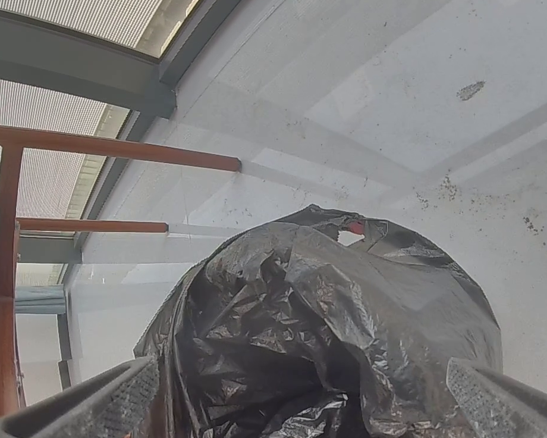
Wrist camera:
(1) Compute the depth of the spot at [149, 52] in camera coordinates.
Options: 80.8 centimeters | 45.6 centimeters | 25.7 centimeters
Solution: 80.8 centimeters
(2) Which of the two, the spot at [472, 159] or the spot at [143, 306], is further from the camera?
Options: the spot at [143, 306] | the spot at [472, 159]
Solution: the spot at [143, 306]
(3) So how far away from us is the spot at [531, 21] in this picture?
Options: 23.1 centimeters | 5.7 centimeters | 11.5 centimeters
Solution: 23.1 centimeters
